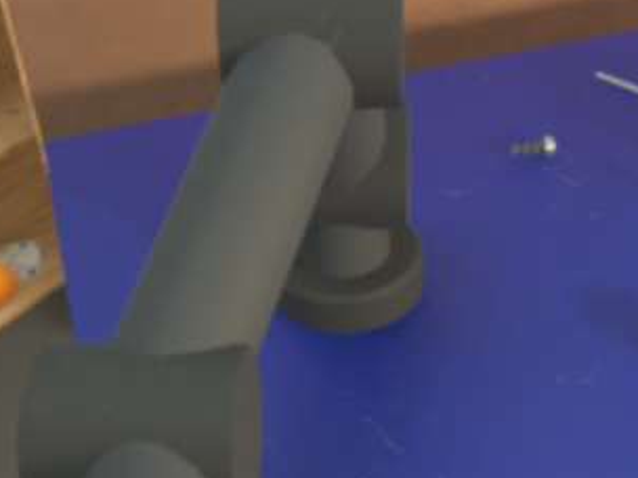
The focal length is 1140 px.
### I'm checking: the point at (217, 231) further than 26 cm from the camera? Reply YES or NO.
YES

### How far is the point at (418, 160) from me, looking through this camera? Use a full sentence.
The camera depth at the point at (418, 160) is 95.5 cm.

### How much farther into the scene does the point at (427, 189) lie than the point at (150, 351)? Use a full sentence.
The depth gap between the point at (150, 351) and the farther point at (427, 189) is 41.5 cm.

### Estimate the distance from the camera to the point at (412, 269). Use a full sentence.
From the lens, the point at (412, 269) is about 79.1 cm away.

